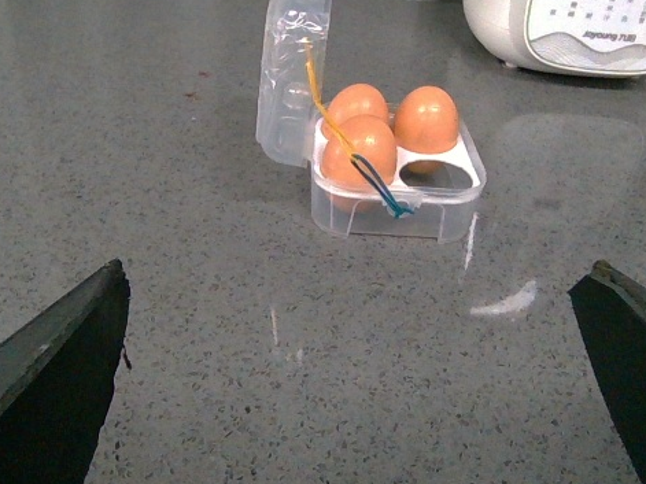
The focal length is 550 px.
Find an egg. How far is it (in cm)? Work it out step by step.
Position in the image: (427, 117)
Edge pixels: (394, 119), (458, 119)
Size in pixels = 458 − 394 = 64 px
Physical size ≈ 3.9 cm
Depth = focal length × physical size / size in pixels = 550 × 3.9 / 64 = 33.5 cm
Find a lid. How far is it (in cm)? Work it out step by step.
Position in the image: (298, 13)
Edge pixels: (262, 56), (323, 62)
Size in pixels = √((323 − 262)² + (62 − 56)²) = 61 px
Physical size ≈ 3.1 cm
Depth = focal length × physical size / size in pixels = 550 × 3.1 / 61 = 28.0 cm
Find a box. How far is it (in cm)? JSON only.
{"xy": [442, 198], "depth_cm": 30.1}
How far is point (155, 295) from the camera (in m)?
0.274
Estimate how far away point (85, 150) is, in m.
0.386
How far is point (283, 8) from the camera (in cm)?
26.3
